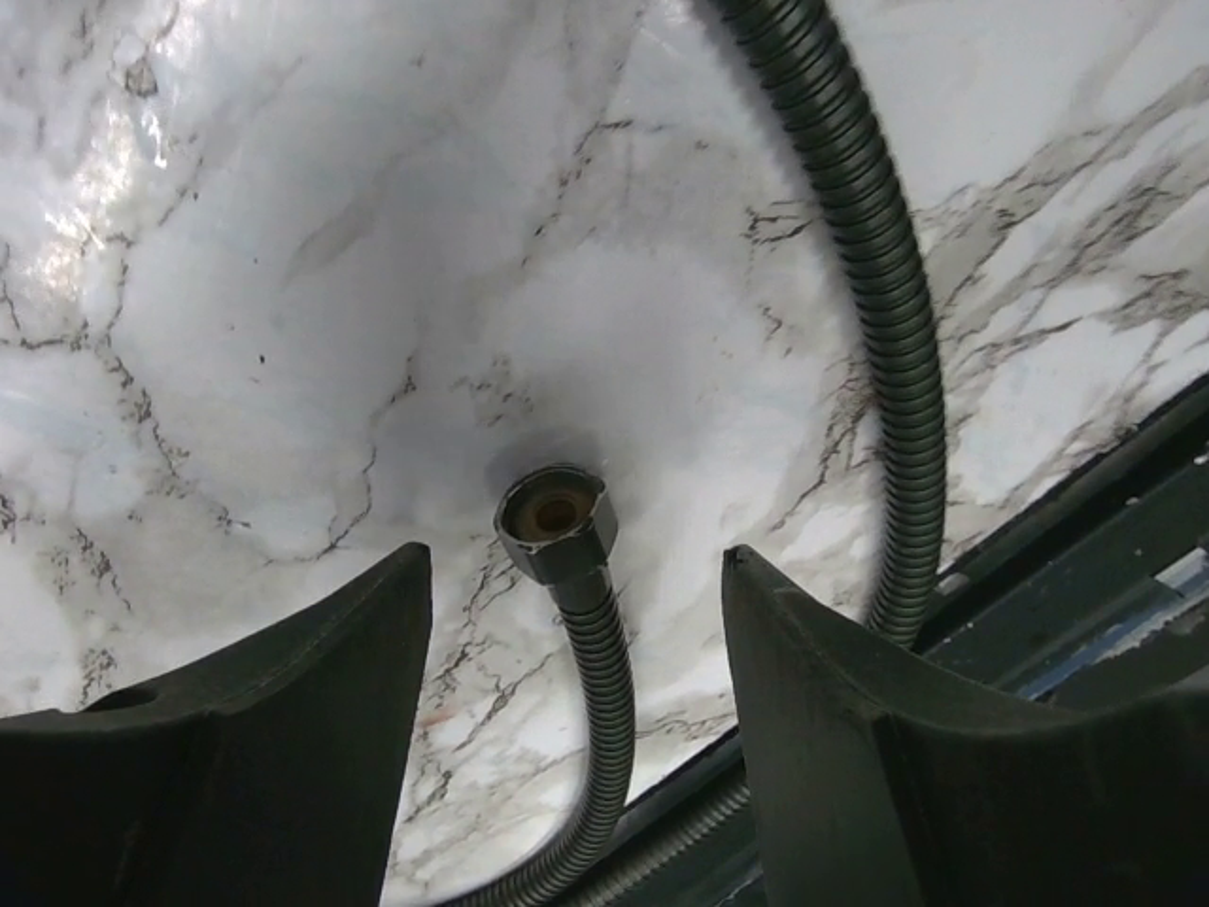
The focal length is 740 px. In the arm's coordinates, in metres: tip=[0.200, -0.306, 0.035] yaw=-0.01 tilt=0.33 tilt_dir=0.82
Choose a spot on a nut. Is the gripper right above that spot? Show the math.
Nut: at (556, 518)
Going straight down, the gripper lands at: (577, 555)
Offset right in the picture ≈ -0.002 m
Offset up in the picture ≈ 0.003 m
Picture right, in the arm's axes = (cos(yaw), sin(yaw)) = (cos(-0.01), sin(-0.01)) = (1.000, -0.010)
Picture up, in the arm's axes = (-sin(yaw), cos(yaw)) = (0.010, 1.000)
Move = offset right * picture right + offset up * picture up = -0.002 * (1.000, -0.010) + 0.003 * (0.010, 1.000) = (-0.002, 0.003) m
Target = tip + move = (0.200, -0.306) + (-0.002, 0.003) = (0.198, -0.303) m
Length of the move = sqrt((-0.002)^2 + 0.003^2) = 0.004 m
Lined up (within 0.02 m)? 0.004 < 0.02, so yes
